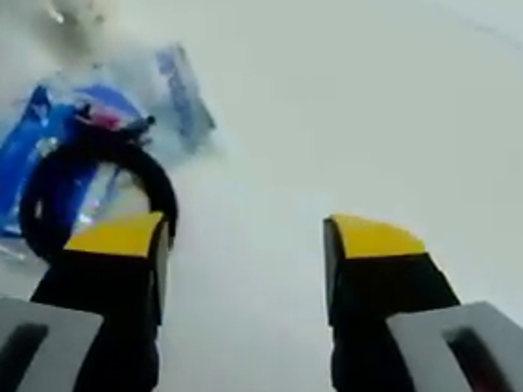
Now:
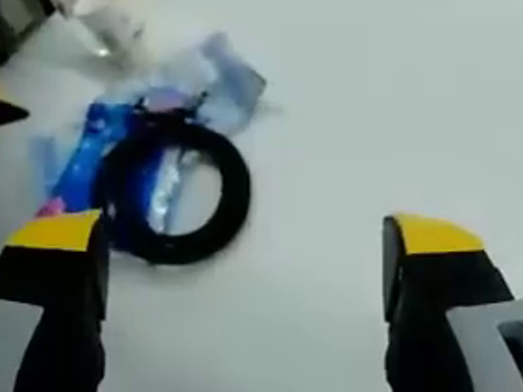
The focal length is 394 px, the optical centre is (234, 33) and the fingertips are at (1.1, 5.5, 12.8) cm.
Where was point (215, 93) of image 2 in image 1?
[162, 119]
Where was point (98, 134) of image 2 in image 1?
[39, 121]
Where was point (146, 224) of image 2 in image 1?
[70, 233]
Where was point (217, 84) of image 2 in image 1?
[166, 106]
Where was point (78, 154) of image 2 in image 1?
[15, 134]
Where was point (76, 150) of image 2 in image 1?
[14, 130]
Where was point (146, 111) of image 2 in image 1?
[90, 122]
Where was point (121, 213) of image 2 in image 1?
[47, 216]
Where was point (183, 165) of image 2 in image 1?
[115, 184]
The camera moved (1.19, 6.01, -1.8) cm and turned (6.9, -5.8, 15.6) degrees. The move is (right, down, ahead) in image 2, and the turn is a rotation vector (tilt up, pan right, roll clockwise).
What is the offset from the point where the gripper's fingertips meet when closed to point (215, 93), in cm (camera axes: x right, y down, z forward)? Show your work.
Same point in image 1: (162, 119)
Lens distortion: small
With the camera's turn undone = (162, 119) rotated by (-6.9, 5.8, -15.6) degrees = (233, 180)
Disparity in y = 180 - 93 = 87 px
Pixels from centre = 180 - 33 = 147 px
Depth = (focal length * move down - pixels from centre * move ahead) / disparity = (394 * 6.01 - 147 * (-1.8)) / 87 = (2367.94 - (-264.6)) / 87 = 2632.54 / 87 = 30.3 cm
Right of the camera = (x - centre x) * depth / focal length = (215 - 234) * 30.3 / 394 = -1.5 cm
Down from the camera = (y - centre y) * depth / focal length = (93 - 33) * 30.3 / 394 = 4.6 cm
From the fingertips = (right, down, depth) - fingertips = (-1.5, 4.6, 30.3) - (1.1, 5.5, 12.8) = (-2.6, -0.9, 17.5) cm
Between the fingers? no
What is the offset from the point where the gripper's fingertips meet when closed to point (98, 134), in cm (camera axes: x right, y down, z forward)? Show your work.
Same point in image 1: (39, 121)
Lens distortion: too large to triangulate
Depth by eye: about 31.2 cm
Right of the camera: about -11.5 cm
Down from the camera: about 8.5 cm
From the fingertips = (right, down, depth) - fingertips = (-11.5, 8.5, 31.2) - (1.1, 5.5, 12.8) = (-12.6, 3.0, 18.4) cm
Between the fingers? no
